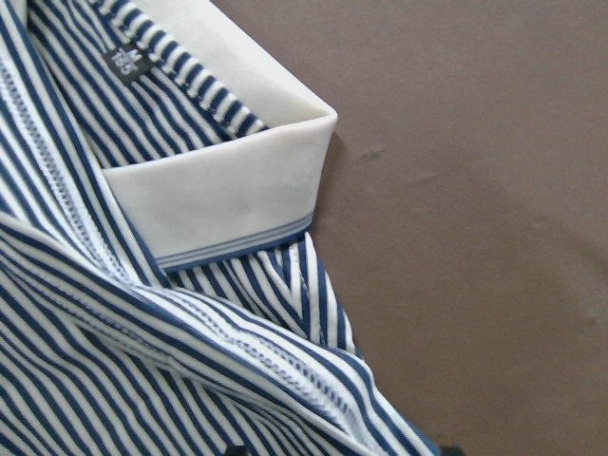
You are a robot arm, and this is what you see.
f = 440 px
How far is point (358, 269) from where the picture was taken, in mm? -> 159mm.
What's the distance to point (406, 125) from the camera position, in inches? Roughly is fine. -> 6in.
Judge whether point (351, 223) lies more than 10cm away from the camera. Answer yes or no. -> Yes.
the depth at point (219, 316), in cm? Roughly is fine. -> 15cm.
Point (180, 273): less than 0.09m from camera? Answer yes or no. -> No.
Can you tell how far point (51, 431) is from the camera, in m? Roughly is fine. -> 0.17m.
